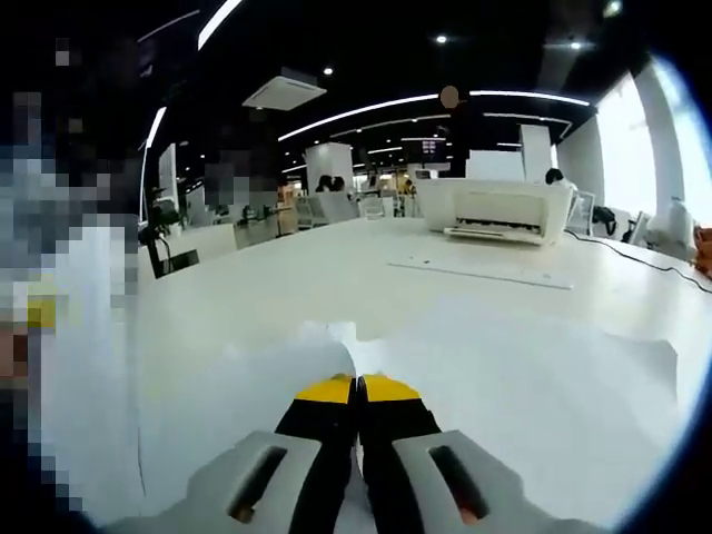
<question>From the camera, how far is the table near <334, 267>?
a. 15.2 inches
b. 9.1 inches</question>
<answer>a</answer>
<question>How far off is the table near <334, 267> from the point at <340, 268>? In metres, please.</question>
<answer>0.014 metres</answer>
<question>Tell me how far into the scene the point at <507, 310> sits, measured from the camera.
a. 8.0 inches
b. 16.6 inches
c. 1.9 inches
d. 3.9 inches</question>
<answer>a</answer>
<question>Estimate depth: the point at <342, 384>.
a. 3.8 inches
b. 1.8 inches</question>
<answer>a</answer>
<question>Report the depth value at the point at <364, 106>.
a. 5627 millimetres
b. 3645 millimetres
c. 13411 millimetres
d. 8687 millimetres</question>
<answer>b</answer>
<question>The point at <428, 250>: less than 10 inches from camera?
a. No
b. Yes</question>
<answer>a</answer>
